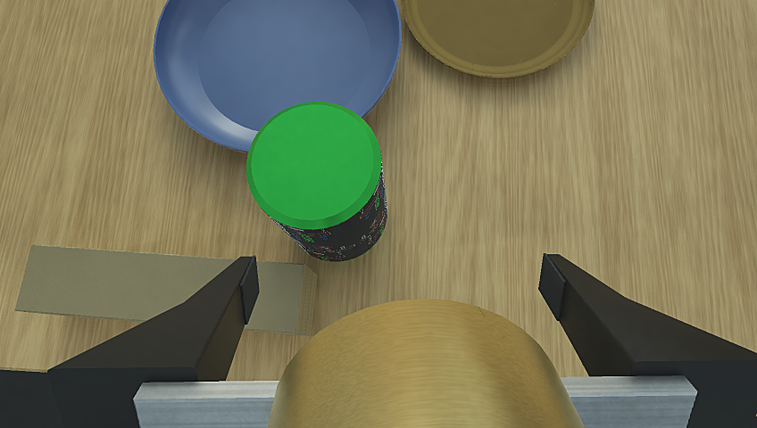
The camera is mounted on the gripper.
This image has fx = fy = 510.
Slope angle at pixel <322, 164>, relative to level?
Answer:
0°
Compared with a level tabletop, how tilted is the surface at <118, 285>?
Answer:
0°
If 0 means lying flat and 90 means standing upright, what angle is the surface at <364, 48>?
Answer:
0°
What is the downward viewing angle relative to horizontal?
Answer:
75°
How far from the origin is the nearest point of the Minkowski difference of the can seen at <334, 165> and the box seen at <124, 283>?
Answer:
0.011 m
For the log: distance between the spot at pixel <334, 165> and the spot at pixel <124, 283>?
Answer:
0.161 m
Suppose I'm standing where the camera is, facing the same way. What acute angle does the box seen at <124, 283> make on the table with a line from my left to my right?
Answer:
5°
